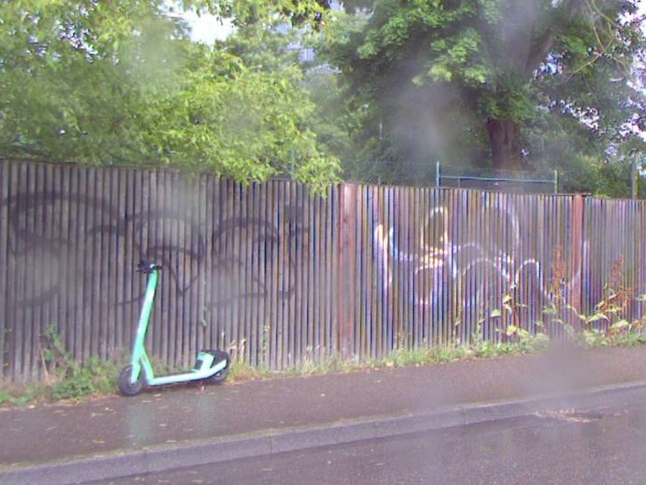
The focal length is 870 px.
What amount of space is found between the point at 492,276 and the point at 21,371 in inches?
242

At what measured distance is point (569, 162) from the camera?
4147cm

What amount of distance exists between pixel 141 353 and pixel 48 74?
2.49 m

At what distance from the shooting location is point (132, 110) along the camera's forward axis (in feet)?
29.0

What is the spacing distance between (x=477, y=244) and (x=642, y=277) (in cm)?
345

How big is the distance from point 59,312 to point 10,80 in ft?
8.73

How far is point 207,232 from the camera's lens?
918cm

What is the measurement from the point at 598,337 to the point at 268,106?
6104mm

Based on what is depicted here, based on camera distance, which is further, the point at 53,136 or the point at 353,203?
the point at 353,203

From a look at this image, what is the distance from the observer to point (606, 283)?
12290 millimetres

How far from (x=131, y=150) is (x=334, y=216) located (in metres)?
2.67

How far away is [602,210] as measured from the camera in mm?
12676

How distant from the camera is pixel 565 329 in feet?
39.1

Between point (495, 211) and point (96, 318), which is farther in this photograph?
point (495, 211)

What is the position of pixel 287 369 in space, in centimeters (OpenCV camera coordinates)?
(-38, 130, 930)

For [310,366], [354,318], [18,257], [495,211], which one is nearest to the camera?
[18,257]

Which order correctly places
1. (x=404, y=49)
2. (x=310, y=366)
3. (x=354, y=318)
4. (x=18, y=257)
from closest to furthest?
(x=18, y=257) → (x=310, y=366) → (x=354, y=318) → (x=404, y=49)

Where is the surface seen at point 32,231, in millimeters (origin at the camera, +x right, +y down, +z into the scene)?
(-2696, -101, 8147)

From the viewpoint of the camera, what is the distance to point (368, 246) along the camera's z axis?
1038 cm

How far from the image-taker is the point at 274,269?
966cm

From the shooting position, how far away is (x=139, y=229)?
8720 millimetres

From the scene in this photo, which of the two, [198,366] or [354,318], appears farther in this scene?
[354,318]

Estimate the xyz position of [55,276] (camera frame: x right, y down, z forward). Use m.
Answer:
(-2.52, 0.31, 8.26)
